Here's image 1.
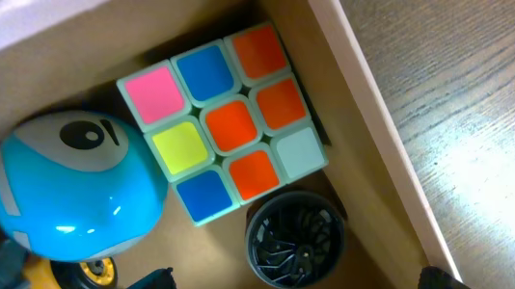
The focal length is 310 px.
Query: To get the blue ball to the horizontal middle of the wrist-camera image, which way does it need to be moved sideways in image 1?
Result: right
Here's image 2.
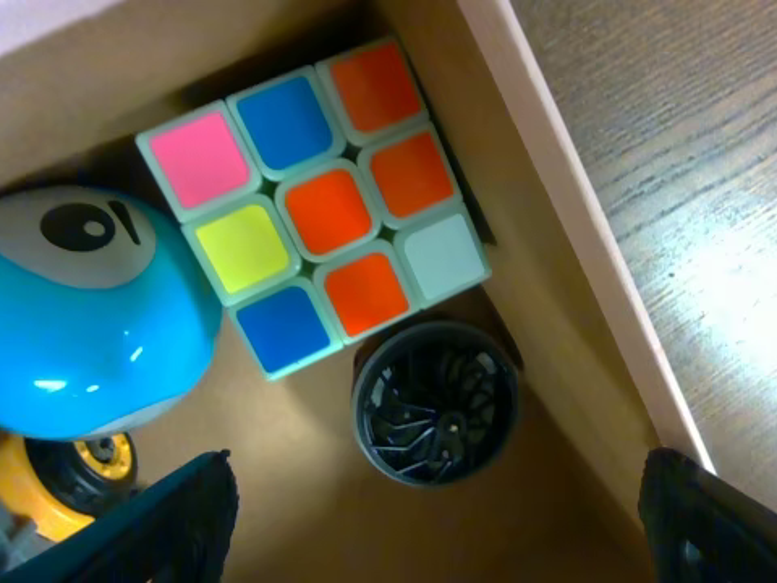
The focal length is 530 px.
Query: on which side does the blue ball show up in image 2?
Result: left
